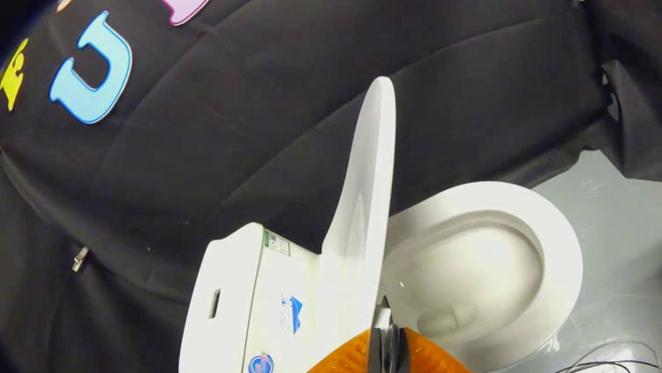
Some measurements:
The 3D distance between the spot at column 265, row 85 and the spot at column 530, row 35 comes to 63 cm.
The 3D distance between the spot at column 550, row 221 and the spot at column 148, row 257 comes to 116 cm.
The 3D distance between the spot at column 571, row 146 and the spot at column 596, row 73 comes to 31 cm.
The range from the camera to the spot at column 571, row 146 is 71 cm.
